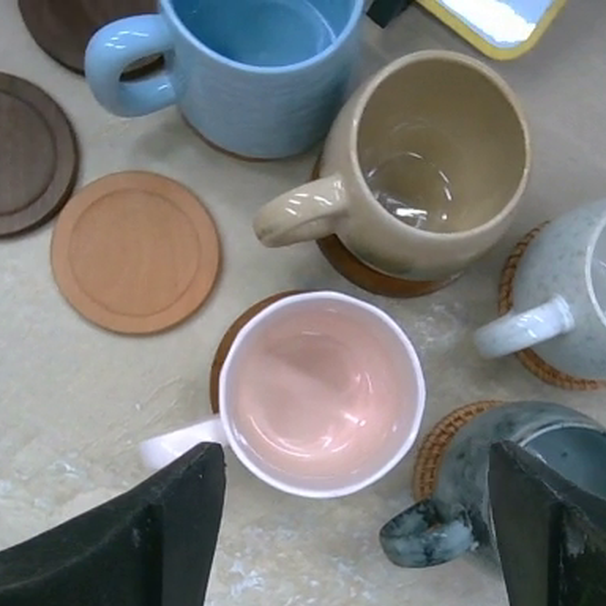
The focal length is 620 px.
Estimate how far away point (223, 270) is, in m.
0.352
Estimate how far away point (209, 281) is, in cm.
34.4
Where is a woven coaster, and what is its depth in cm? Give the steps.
Pixel: (430, 450)
Endpoints: (412, 486), (477, 402)
Size in the image = sqrt((477 - 412)^2 + (486 - 402)^2) = 106 px
Physical size: about 6.4 cm
Depth = focal length * physical size / size in the image = 620 * 6.4 / 106 = 37.4 cm
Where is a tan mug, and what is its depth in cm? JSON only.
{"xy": [425, 153], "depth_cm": 34.0}
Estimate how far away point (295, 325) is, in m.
0.306
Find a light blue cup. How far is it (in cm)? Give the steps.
Pixel: (258, 74)
Endpoints: (87, 79), (351, 79)
Size in the image = 351 - 87 = 264 px
Physical size: about 12.3 cm
Depth = focal length * physical size / size in the image = 620 * 12.3 / 264 = 28.9 cm
